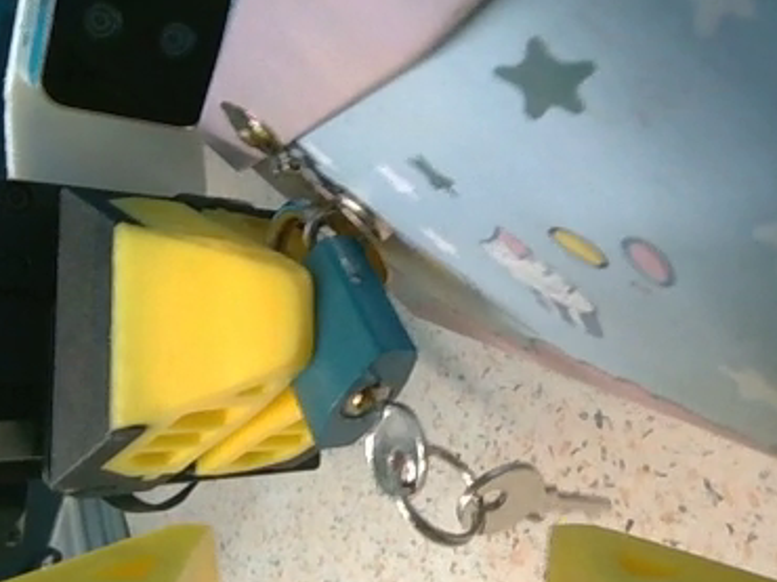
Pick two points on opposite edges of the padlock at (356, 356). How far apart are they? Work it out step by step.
True size ≈ 3.1 cm
Edges: (348, 445), (367, 256)
Apparent size = sqrt((367 - 348)^2 + (445 - 256)^2) = 190 px
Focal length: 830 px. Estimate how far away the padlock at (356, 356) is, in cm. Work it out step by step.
Depth = focal length * true size / apparent size = 830 * 3.1 / 190 = 13.5 cm
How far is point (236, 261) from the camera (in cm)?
13.2
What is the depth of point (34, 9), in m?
0.183
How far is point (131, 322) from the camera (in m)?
0.134
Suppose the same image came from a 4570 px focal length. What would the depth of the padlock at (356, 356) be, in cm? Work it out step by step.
Depth = focal length * true size / apparent size = 4570 * 3.1 / 190 = 74.6 cm
